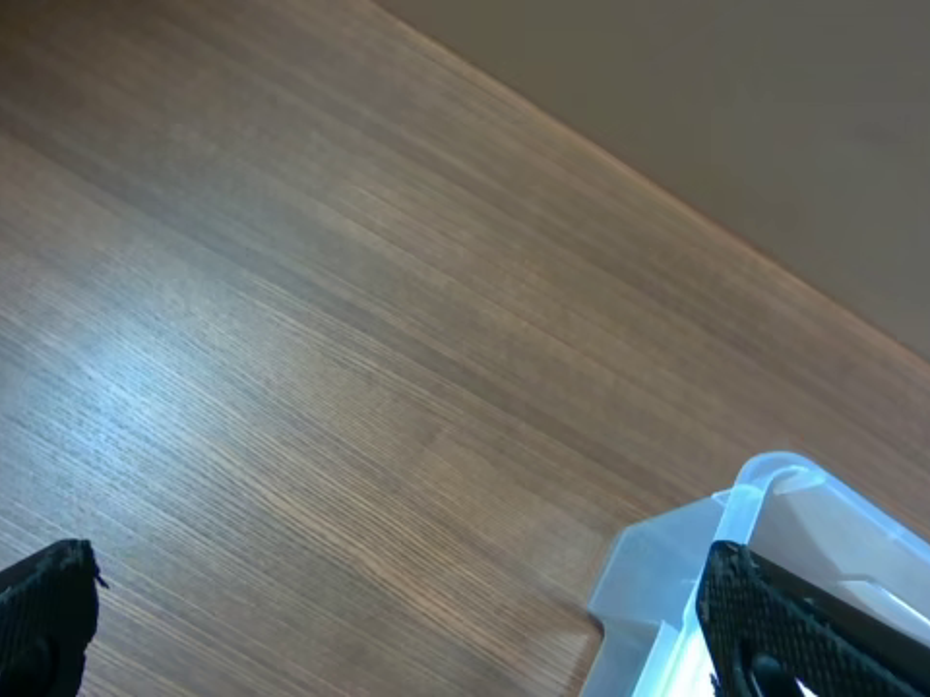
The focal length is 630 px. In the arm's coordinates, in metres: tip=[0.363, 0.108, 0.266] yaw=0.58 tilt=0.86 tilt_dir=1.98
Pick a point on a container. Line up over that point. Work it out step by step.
Container: at (785, 512)
Going straight down, the gripper lands at: (298, 593)
Offset right in the image ≈ 0.229 m
Offset up in the image ≈ 0.039 m
Image right, in the arm's axes = (cos(yaw), sin(yaw)) = (cos(0.58), sin(0.58)) = (0.836, 0.548)
Image up, in the arm's axes = (-sin(yaw), cos(yaw)) = (-0.548, 0.836)
Move = offset right × image right + offset up × image up = 0.229 × (0.836, 0.548) + 0.039 × (-0.548, 0.836) = (0.170, 0.158) m
Target = tip + move = (0.363, 0.108) + (0.170, 0.158) = (0.533, 0.266) m
Length of the move = √(0.170² + 0.158²) = 0.232 m
Lined up before the move (within 0.02 m)? 0.232 ≥ 0.02, so no
